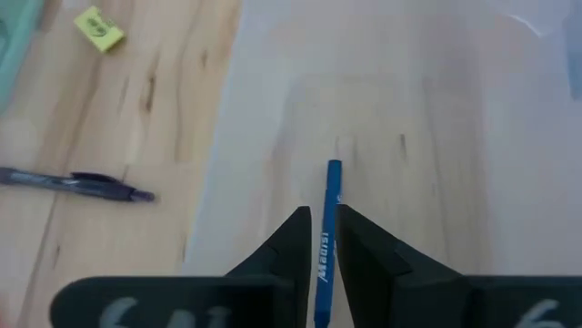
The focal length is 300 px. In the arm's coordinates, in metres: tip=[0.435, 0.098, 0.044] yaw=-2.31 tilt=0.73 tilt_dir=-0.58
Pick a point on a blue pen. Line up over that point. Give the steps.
Blue pen: pixel (324, 294)
Going straight down, the gripper lands at: (326, 235)
Gap right in the picture: about -0.001 m
Gap up in the picture: about -0.027 m
Picture right, in the arm's axes = (cos(yaw), sin(yaw)) = (cos(-2.31), sin(-2.31)) = (-0.674, -0.739)
Picture up, in the arm's axes = (-sin(yaw), cos(yaw)) = (0.739, -0.674)
Move = gap right * picture right + gap up * picture up = -0.001 * (-0.674, -0.739) + (-0.027) * (0.739, -0.674) = (-0.019, 0.019) m
Target = tip + move = (0.435, 0.098) + (-0.019, 0.019) = (0.416, 0.117) m
Length of the move = sqrt((-0.019)^2 + 0.019^2) = 0.027 m
Lined up to begin with (within 0.02 m)? 0.027 >= 0.02, so no
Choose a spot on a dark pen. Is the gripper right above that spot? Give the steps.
Dark pen: pixel (94, 185)
Going straight down, the gripper lands at: (326, 235)
Gap right in the picture: about -0.133 m
Gap up in the picture: about 0.030 m
Picture right, in the arm's axes = (cos(yaw), sin(yaw)) = (cos(-2.31), sin(-2.31)) = (-0.674, -0.739)
Picture up, in the arm's axes = (-sin(yaw), cos(yaw)) = (0.739, -0.674)
Move = gap right * picture right + gap up * picture up = -0.133 * (-0.674, -0.739) + 0.030 * (0.739, -0.674) = (0.112, 0.078) m
Target = tip + move = (0.435, 0.098) + (0.112, 0.078) = (0.547, 0.176) m
Length of the move = sqrt(0.112^2 + 0.078^2) = 0.136 m
Lined up (within 0.02 m)? 0.136 >= 0.02, so no
